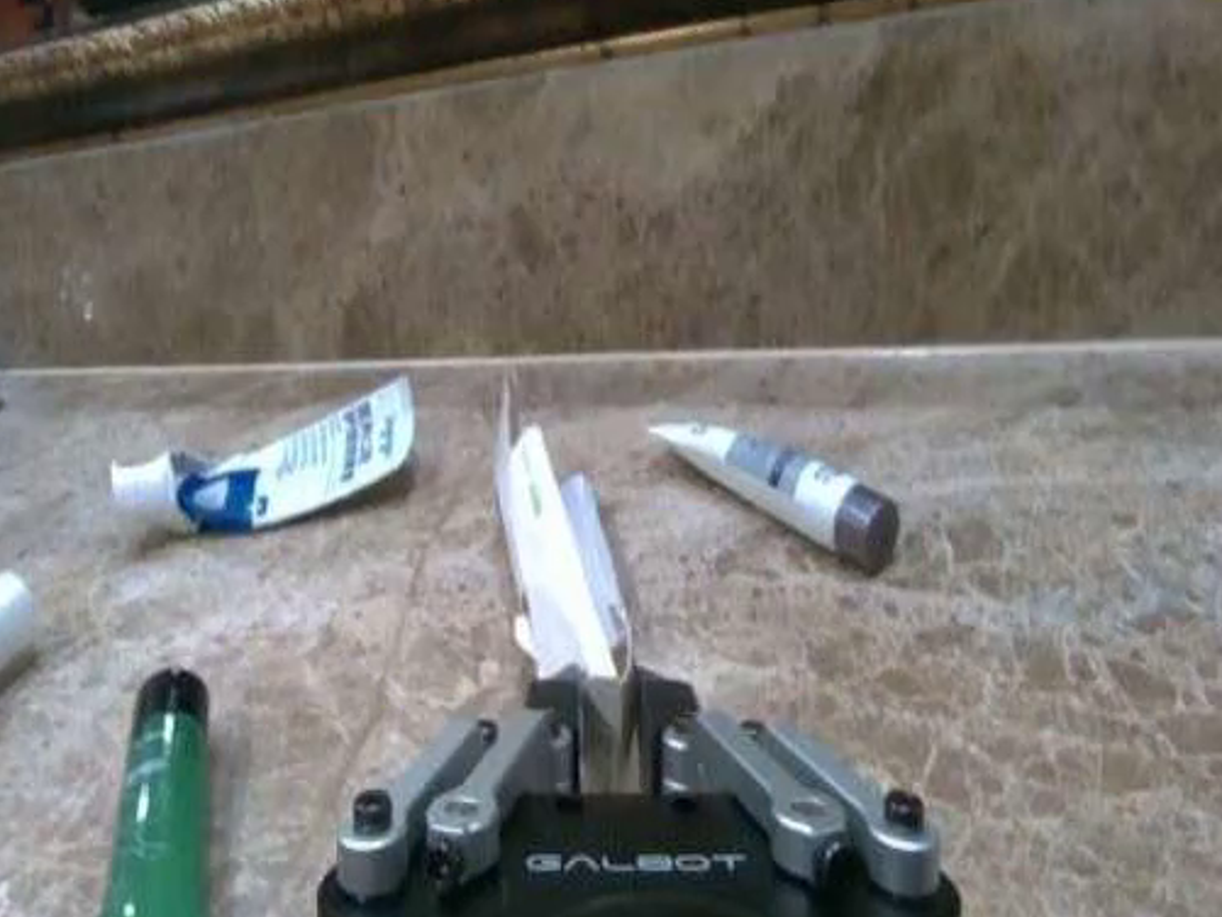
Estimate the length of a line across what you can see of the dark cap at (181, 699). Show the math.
Actual span ≈ 2.3 cm
Edge pixels: (137, 699), (206, 699)
Span in the image = 206 - 137 = 69 px
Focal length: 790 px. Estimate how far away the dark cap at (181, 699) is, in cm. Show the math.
Distance = focal length × actual span / span in the image = 790 × 2.3 / 69 = 26.3 cm
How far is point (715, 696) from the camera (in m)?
0.26
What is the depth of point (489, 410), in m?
0.44
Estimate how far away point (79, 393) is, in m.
0.59
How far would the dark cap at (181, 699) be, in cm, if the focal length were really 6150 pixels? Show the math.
Distance = focal length × actual span / span in the image = 6150 × 2.3 / 69 = 205.0 cm
